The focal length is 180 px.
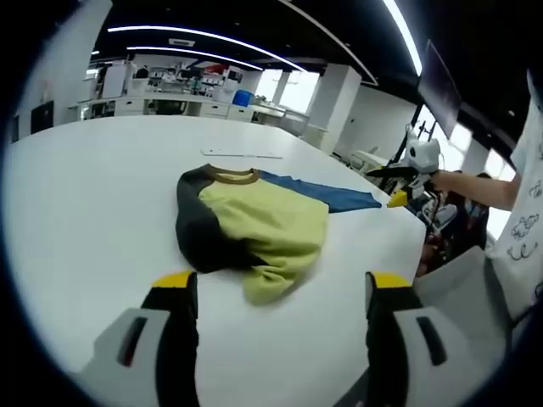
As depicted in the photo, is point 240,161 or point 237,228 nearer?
point 237,228

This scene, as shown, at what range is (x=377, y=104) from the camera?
410.3 cm

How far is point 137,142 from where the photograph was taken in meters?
0.421

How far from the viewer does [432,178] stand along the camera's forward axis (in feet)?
0.987

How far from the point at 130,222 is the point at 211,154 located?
1.105 ft

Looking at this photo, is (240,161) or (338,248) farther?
(240,161)

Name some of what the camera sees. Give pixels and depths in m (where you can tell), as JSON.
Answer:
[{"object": "grey seat", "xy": [459, 280]}, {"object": "white printed shirt", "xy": [525, 229]}, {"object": "thin pale strip", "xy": [242, 154], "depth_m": 0.565}, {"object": "garment", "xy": [254, 222], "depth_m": 0.228}, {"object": "long blue template", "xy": [333, 197], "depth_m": 0.494}, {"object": "white table", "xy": [85, 195]}]

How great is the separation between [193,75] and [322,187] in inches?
258.78

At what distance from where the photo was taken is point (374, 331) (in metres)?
0.063

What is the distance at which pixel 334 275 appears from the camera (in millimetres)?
254

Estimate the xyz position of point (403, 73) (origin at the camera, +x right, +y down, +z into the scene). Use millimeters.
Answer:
(2829, -2878, 2539)

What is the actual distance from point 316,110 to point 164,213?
15.836ft

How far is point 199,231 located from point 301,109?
5.933 metres

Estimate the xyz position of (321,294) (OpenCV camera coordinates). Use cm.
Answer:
(5.7, 13.0, 21.6)

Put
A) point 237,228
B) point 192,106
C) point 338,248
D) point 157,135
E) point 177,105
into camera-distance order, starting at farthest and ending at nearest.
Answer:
point 177,105
point 192,106
point 157,135
point 338,248
point 237,228

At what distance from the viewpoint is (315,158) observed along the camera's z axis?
0.829 m

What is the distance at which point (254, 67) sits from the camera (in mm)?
5757

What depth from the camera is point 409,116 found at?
353.2 cm
